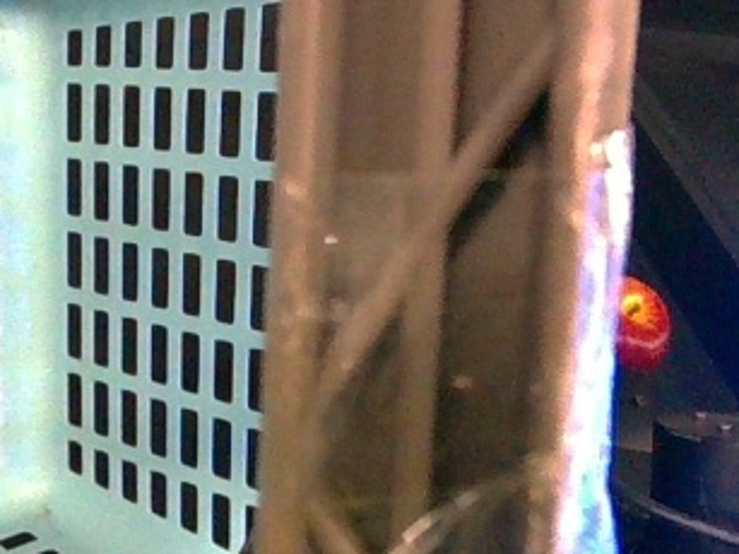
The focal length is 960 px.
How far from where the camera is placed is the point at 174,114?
299 mm

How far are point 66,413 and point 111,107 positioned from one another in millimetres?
124

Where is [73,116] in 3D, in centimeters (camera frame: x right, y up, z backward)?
(-10.5, 5.7, -33.1)

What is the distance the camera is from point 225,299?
302mm

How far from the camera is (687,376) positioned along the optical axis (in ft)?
2.743

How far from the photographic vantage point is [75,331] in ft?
1.164

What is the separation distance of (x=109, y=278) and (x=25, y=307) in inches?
1.73

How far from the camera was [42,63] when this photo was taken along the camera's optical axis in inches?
13.14

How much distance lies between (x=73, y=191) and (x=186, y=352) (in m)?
0.076

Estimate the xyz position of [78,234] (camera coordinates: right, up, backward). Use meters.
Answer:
(-0.106, 0.015, -0.343)

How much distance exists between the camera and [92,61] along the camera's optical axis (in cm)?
31.7

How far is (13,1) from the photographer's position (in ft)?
1.058

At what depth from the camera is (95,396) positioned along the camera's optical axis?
0.354 m

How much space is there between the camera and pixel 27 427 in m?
0.367

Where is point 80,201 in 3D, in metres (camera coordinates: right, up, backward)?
(-0.104, 0.027, -0.338)
